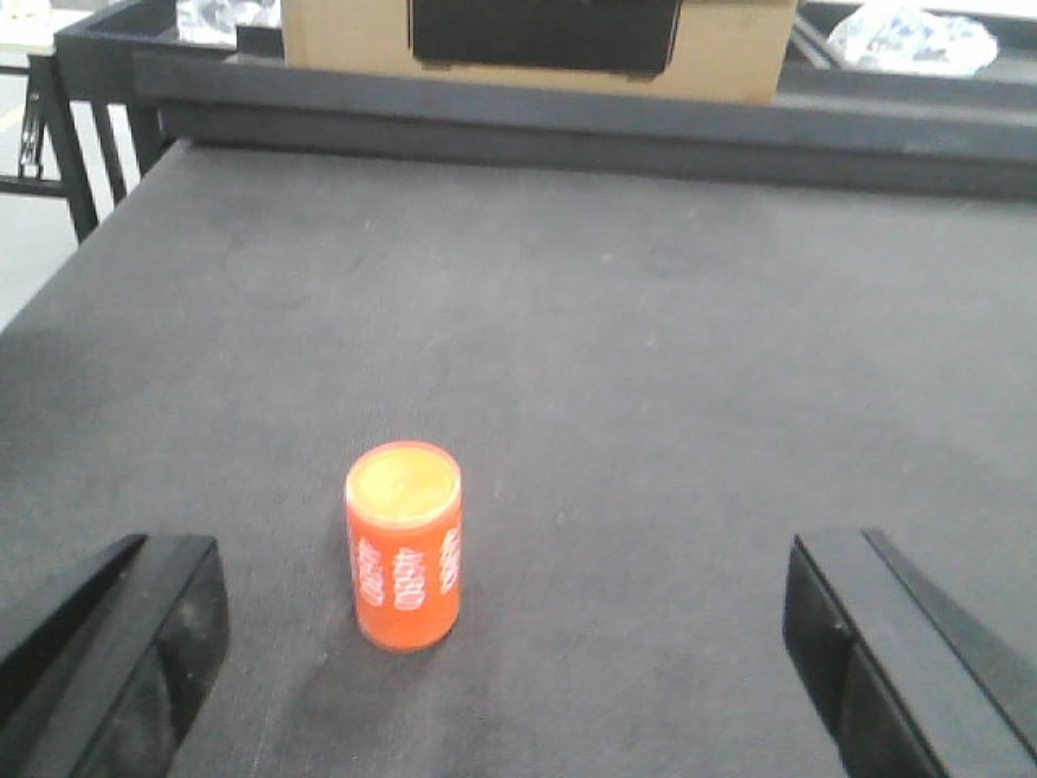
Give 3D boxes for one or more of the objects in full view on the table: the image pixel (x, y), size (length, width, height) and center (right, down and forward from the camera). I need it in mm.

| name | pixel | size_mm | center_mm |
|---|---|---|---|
| orange cylindrical container | [404, 498] | [48, 45, 80] | [-49, 70, 341] |

